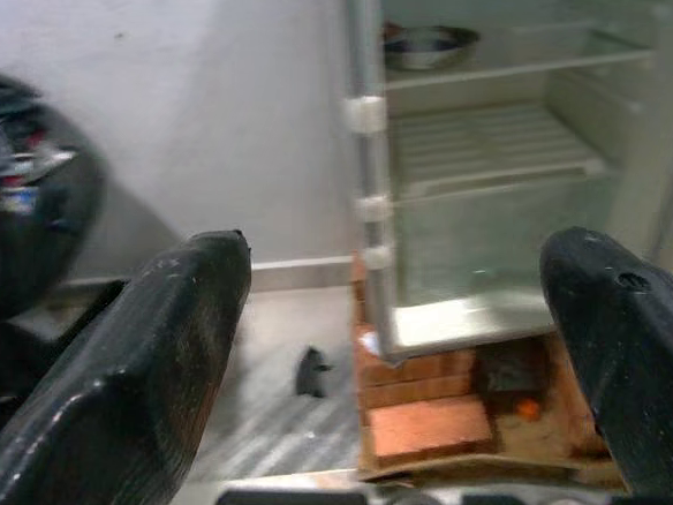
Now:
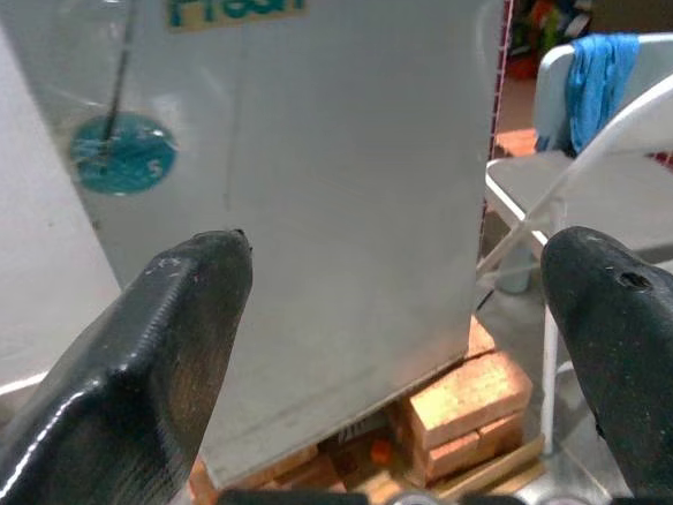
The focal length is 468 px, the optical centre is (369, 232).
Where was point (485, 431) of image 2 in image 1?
hidden
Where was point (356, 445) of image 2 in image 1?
[502, 397]
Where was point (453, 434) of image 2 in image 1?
hidden
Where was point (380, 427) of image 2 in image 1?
[526, 388]
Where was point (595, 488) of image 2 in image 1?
out of view
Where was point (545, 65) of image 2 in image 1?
out of view
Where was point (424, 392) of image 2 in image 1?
hidden
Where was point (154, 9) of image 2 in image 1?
out of view
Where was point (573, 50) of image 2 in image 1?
out of view
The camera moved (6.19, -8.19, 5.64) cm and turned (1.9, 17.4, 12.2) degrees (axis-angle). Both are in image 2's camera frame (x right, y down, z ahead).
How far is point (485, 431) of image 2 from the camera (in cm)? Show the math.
Match in image 1: hidden, so can't triangulate
Depth ≈ 78.7 cm
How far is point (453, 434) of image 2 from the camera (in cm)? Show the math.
Match in image 1: hidden, so can't triangulate
Depth ≈ 76.2 cm
